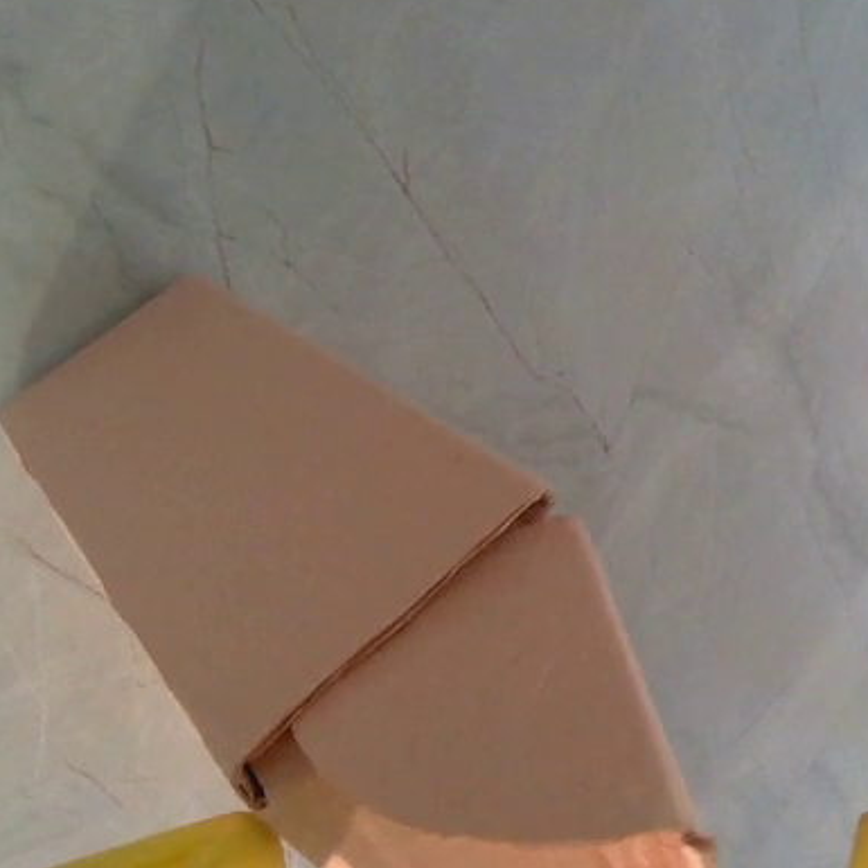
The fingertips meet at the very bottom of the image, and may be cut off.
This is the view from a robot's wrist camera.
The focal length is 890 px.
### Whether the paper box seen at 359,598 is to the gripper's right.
nope

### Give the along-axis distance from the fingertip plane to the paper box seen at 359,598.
Approximately 2.0cm.

